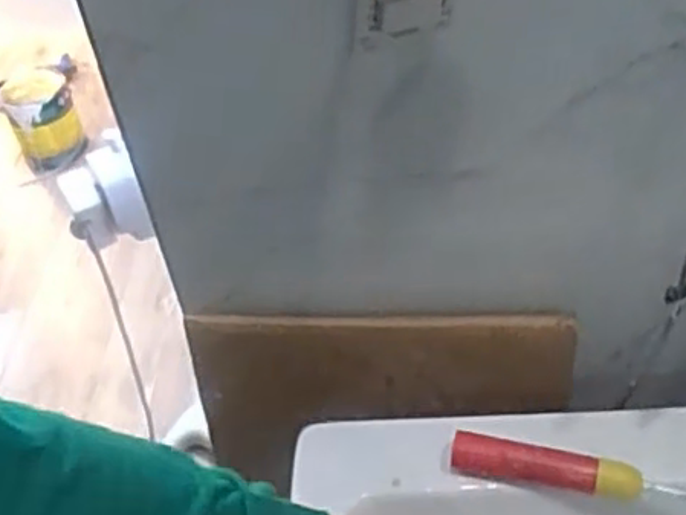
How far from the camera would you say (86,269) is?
2149 millimetres

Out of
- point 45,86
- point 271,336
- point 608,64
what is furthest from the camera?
point 45,86

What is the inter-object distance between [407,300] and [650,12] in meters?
0.278

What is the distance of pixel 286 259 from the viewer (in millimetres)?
674

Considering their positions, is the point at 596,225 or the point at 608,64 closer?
the point at 608,64

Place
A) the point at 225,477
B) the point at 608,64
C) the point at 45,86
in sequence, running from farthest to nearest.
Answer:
the point at 45,86, the point at 608,64, the point at 225,477

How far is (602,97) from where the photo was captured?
0.563 m

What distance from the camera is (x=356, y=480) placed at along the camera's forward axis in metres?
0.620

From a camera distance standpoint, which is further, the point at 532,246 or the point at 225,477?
the point at 532,246

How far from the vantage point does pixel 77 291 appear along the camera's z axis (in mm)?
2185

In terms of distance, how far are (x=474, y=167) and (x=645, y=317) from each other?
7.94 inches

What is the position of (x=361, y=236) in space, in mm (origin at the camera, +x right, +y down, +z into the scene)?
(14, -16, 650)

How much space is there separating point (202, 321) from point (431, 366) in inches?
7.17

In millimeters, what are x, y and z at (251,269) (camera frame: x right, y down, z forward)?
(-70, 9, 684)

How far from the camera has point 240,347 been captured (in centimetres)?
70.4

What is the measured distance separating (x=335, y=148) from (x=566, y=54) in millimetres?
161

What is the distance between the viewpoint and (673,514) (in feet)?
1.977

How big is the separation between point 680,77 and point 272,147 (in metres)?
0.268

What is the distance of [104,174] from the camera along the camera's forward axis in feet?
3.393

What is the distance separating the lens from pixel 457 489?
607 mm

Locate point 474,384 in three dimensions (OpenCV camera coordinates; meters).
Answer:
(0.104, 0.100, 0.713)

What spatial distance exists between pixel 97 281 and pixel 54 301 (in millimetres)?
130
